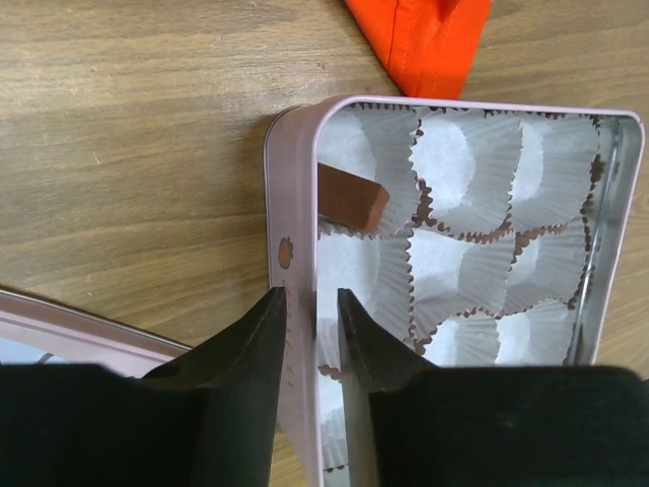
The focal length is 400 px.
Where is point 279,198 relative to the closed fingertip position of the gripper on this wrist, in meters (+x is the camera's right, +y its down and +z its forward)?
(-0.014, -0.040, 0.018)

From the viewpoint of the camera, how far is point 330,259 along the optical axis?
0.203 m

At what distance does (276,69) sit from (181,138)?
51mm

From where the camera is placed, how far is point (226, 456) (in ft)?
0.215

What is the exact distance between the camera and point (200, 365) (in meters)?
0.078

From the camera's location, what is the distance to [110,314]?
0.170m

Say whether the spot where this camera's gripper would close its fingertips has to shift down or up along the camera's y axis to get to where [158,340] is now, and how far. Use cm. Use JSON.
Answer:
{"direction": "down", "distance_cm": 2.3}

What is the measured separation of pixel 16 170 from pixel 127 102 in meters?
0.047

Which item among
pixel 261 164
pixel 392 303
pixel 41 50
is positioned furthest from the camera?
pixel 392 303

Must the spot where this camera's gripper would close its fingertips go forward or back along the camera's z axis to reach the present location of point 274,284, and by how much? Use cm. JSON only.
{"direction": "forward", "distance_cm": 3.8}

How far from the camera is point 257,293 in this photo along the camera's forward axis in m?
0.196

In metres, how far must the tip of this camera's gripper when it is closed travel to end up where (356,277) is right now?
0.066

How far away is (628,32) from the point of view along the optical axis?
10.14 inches

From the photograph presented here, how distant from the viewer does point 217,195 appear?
176mm

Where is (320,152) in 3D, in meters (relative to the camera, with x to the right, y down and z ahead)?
(-0.003, -0.045, 0.185)

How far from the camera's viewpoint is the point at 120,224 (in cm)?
16.3

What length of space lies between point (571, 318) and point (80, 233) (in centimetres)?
26.9

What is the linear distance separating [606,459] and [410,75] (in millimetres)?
192

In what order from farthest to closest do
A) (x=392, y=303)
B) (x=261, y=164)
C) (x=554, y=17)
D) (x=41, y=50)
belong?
1. (x=554, y=17)
2. (x=392, y=303)
3. (x=261, y=164)
4. (x=41, y=50)

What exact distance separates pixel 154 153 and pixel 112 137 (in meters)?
0.016

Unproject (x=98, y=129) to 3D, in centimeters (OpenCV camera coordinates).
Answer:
(-8.8, -4.6, 15.1)

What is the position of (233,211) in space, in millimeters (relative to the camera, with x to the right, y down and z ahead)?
(-43, -17, 181)

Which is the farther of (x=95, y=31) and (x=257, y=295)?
(x=257, y=295)

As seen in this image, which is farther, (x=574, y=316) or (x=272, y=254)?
(x=574, y=316)

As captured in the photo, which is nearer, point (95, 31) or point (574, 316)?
point (95, 31)

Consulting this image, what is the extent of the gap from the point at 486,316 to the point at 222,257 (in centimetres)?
14.8

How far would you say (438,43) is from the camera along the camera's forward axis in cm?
19.1
